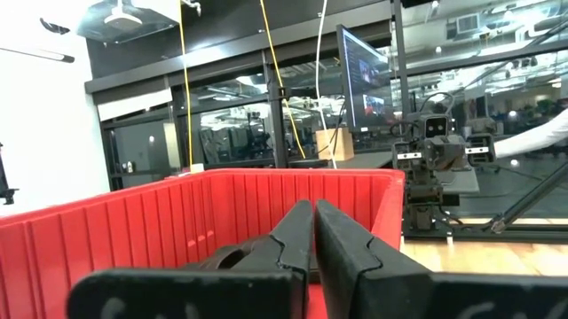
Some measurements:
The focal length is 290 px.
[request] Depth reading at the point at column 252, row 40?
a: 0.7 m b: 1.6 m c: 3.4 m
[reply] c
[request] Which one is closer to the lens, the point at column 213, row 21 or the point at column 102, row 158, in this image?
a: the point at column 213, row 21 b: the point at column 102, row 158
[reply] a
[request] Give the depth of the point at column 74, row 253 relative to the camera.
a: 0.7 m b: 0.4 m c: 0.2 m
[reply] b
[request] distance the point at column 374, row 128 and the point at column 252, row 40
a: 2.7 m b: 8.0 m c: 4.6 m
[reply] a
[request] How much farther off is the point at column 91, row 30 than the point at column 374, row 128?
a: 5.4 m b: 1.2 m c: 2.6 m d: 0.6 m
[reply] c
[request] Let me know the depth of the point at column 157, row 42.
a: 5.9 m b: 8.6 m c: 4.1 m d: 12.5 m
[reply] c
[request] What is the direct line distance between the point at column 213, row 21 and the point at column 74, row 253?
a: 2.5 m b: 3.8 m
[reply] b
